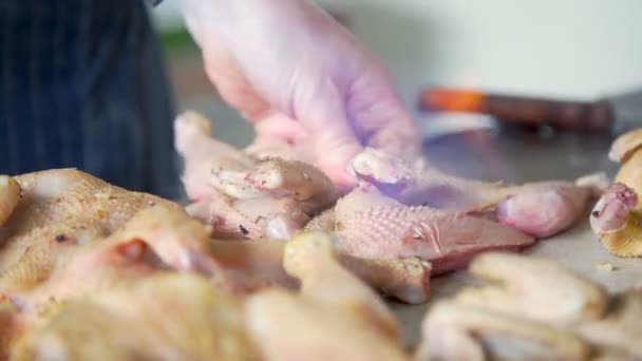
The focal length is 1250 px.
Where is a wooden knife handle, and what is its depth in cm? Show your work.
Location: (522, 110)
Opposite edges: (422, 97), (612, 118)
Apparent span = √((612 − 422)² + (118 − 97)²) = 191 px
Actual span ≈ 13.5 cm
Depth = focal length × actual span ÷ apparent span = 1250 × 13.5 ÷ 191 = 88.4 cm
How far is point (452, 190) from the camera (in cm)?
54.7
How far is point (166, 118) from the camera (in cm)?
98.7
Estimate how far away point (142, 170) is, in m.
0.958
